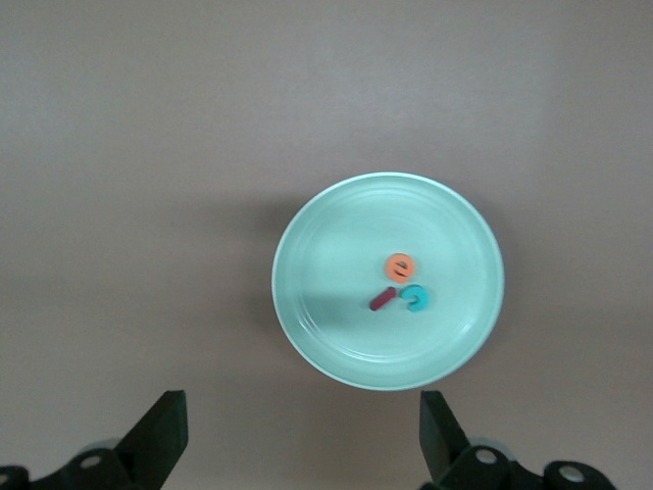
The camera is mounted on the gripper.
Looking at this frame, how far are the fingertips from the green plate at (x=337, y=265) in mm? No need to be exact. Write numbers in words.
two hundred one millimetres
